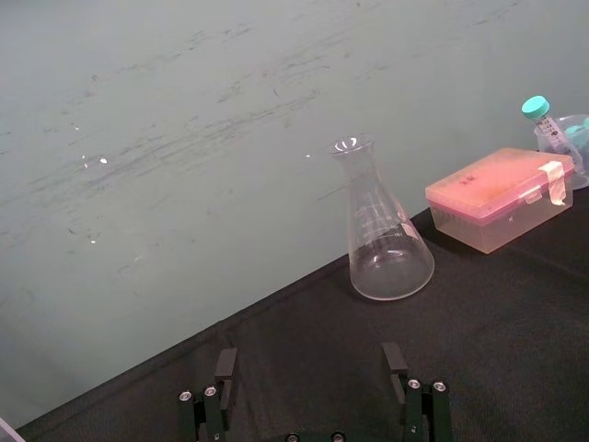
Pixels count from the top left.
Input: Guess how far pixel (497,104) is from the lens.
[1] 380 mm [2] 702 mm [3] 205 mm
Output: 2
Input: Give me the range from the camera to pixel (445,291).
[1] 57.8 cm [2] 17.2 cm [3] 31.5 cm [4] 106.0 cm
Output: 3
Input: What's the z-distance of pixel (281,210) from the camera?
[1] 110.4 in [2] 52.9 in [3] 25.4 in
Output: 3
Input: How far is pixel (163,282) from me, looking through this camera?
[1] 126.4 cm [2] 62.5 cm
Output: 2
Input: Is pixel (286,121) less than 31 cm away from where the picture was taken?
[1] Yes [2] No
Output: 2
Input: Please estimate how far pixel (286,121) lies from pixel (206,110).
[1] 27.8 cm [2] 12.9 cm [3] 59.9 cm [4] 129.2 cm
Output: 2
